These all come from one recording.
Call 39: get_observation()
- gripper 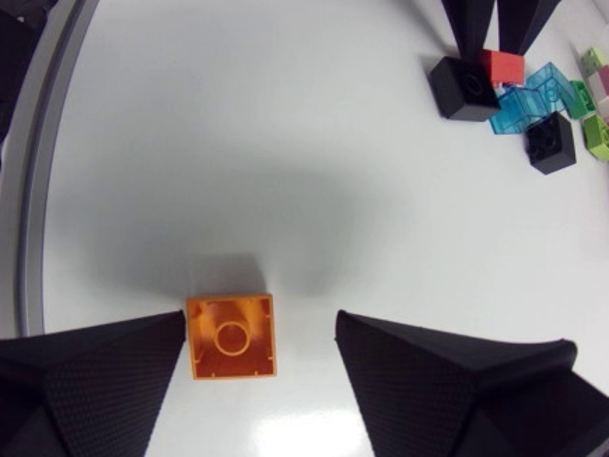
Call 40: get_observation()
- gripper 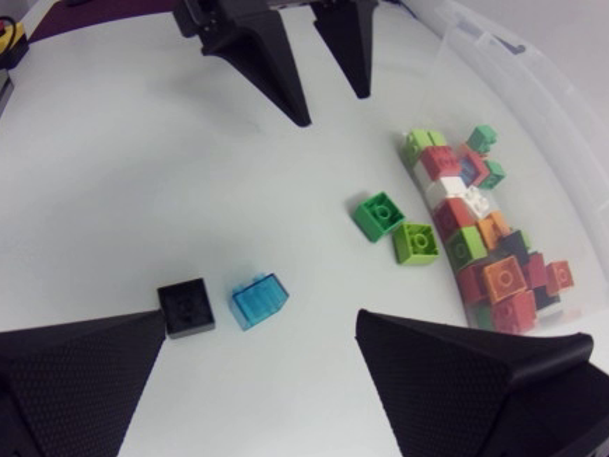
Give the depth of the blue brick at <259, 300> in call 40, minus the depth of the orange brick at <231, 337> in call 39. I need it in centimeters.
8.5 cm.
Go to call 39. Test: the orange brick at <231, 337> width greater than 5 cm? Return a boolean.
False
